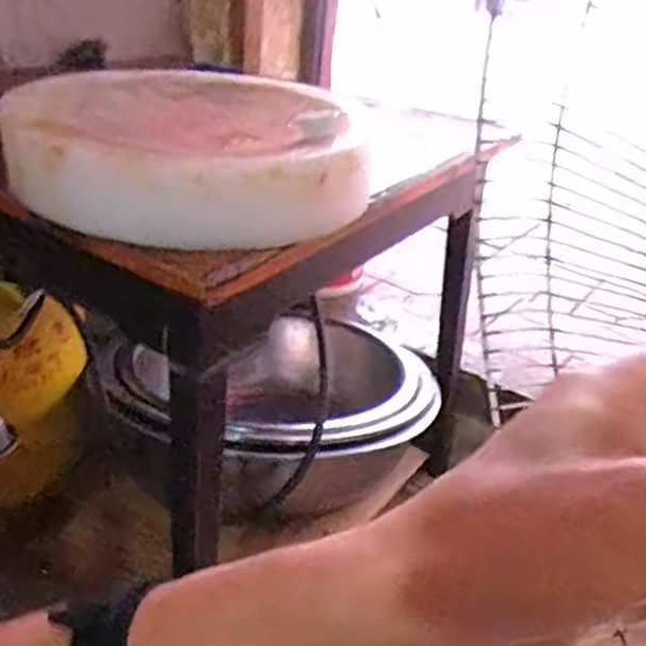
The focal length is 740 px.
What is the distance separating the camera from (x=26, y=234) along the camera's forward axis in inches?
40.35

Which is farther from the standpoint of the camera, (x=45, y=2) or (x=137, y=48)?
(x=137, y=48)

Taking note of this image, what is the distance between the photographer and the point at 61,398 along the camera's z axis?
4.124 feet

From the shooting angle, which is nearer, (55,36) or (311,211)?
(311,211)

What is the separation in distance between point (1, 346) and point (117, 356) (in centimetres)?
19.7

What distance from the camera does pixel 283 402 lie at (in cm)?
155.4

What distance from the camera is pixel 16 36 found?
1.228m

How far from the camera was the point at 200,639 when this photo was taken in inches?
8.53

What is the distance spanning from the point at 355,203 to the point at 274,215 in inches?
4.83

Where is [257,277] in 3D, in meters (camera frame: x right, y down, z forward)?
(-0.065, -0.045, 0.735)

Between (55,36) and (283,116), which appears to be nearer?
(283,116)

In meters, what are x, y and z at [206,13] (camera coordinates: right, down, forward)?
(-0.236, -0.627, 1.500)

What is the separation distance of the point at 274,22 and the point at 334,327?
66.7cm

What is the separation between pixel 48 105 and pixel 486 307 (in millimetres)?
593

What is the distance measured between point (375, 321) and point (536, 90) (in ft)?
4.166

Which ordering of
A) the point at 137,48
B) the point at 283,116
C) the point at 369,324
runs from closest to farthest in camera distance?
the point at 283,116 → the point at 137,48 → the point at 369,324

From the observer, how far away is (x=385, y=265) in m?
1.891

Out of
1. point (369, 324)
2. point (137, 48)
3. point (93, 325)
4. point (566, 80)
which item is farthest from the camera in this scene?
point (369, 324)

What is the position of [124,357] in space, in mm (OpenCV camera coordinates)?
(-336, 59, 1241)

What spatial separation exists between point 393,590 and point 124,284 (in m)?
1.046

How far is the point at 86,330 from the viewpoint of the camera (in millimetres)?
1187

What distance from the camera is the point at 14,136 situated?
2.312 ft

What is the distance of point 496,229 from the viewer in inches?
15.32
